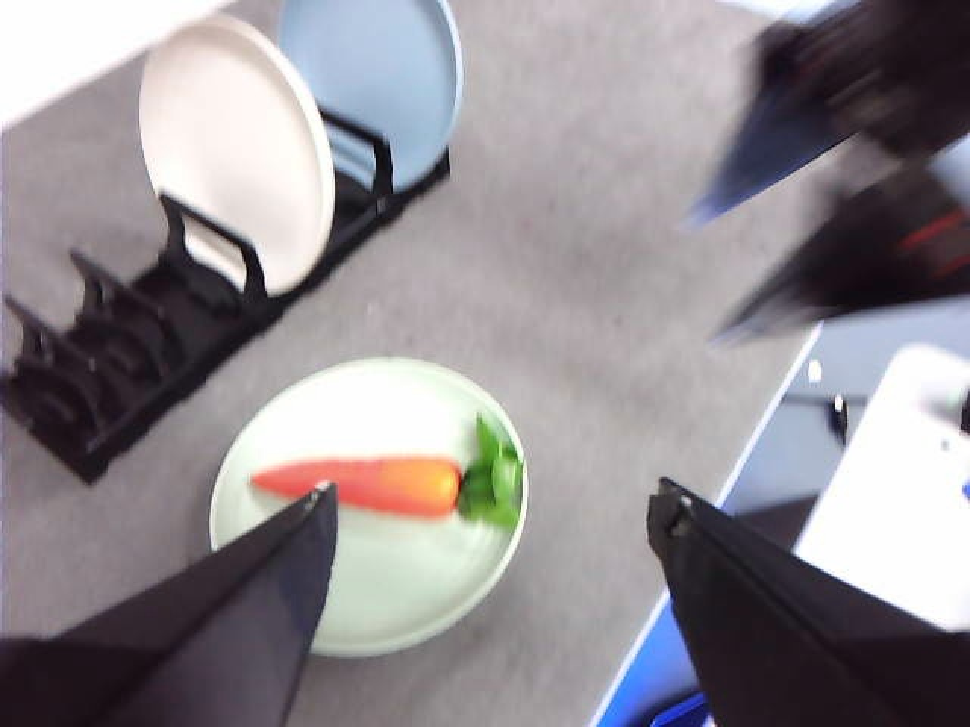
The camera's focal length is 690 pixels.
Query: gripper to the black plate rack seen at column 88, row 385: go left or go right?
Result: Left, as far as I can tell.
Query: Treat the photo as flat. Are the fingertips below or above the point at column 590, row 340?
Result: The fingertips appear below the point at column 590, row 340 in the photo.
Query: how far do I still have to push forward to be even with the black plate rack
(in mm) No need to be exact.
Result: About 331 mm, forward only.
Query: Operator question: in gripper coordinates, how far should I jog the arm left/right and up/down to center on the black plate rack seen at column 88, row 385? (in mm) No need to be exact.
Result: Move 283 mm to the left and 110 mm down.
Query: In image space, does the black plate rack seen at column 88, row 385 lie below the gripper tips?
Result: No.
